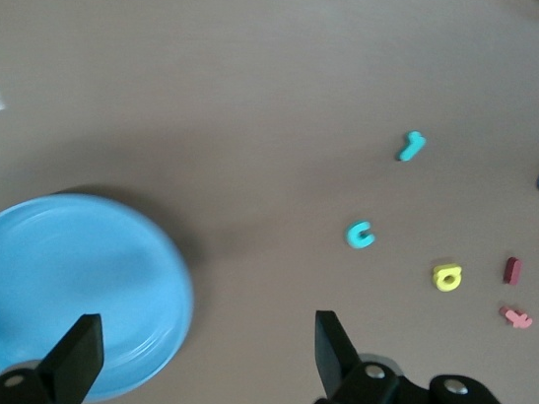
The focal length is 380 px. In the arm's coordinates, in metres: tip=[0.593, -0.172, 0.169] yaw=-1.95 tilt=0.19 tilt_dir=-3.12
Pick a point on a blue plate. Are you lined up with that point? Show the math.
Blue plate: pixel (59, 257)
Spot straight below the gripper: (207, 196)
Error right in the image ~ -0.133 m
Error up in the image ~ -0.050 m
Image right, in the arm's axes = (cos(yaw), sin(yaw)) = (cos(-1.95), sin(-1.95)) = (-0.370, -0.929)
Image up, in the arm's axes = (-sin(yaw), cos(yaw)) = (0.929, -0.370)
Move = error right * image right + error up * image up = -0.133 * (-0.370, -0.929) + (-0.050) * (0.929, -0.370) = (0.003, 0.142) m
Target = tip + move = (0.593, -0.172) + (0.003, 0.142) = (0.596, -0.030) m
Length of the move = sqrt(0.003**2 + 0.142**2) = 0.142 m
Lined up (within 0.02 m)? 0.142 >= 0.02, so no
